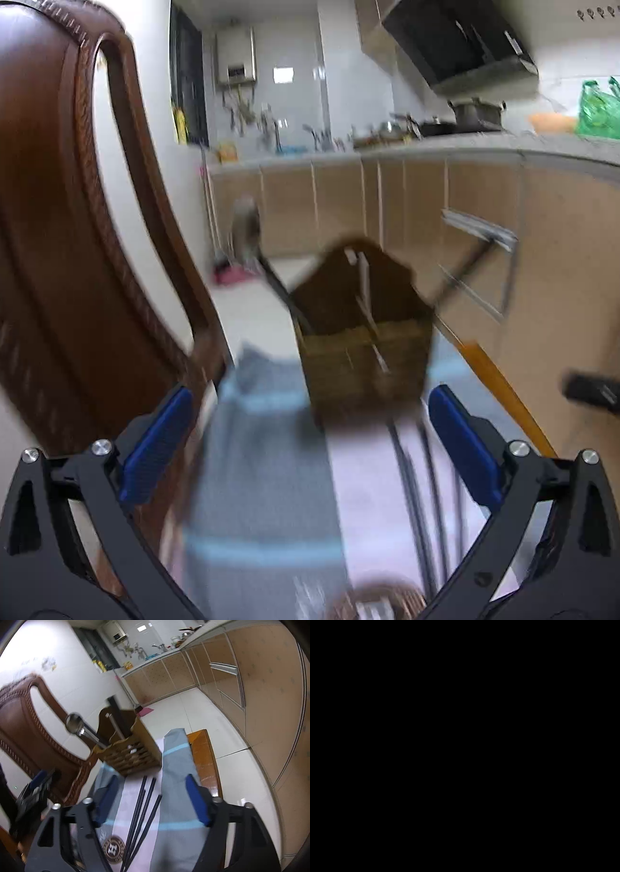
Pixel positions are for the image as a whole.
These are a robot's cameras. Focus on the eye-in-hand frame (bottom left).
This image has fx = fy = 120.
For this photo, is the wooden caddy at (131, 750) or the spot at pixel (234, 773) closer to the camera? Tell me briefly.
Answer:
The wooden caddy at (131, 750) is nearer.
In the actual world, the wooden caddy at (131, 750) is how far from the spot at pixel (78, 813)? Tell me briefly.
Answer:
About 23.3 cm, straight-line.
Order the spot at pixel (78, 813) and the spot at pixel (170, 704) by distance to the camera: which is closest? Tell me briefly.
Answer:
It's the spot at pixel (78, 813).
